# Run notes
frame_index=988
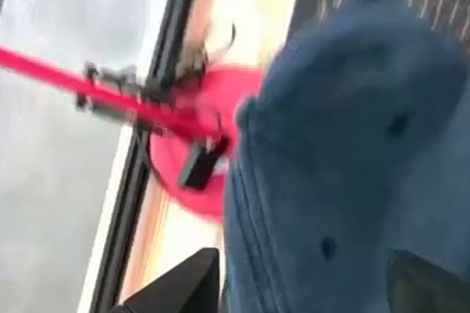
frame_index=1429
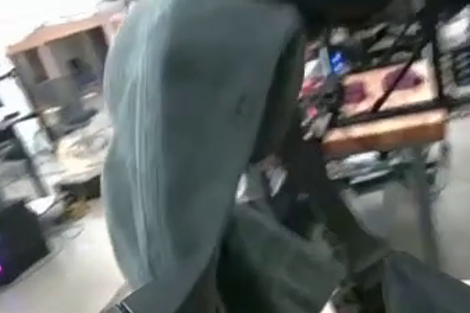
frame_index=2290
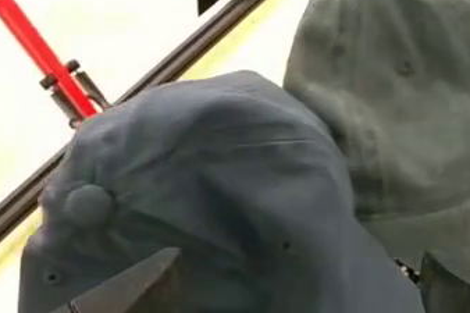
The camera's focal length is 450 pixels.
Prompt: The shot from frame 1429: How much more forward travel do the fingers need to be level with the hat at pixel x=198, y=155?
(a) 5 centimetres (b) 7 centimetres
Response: (a) 5 centimetres

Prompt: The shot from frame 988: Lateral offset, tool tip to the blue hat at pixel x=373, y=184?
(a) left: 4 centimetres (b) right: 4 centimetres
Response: (b) right: 4 centimetres

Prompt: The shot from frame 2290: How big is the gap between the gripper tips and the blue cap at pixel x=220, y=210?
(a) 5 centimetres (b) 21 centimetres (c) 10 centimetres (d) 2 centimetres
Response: (a) 5 centimetres

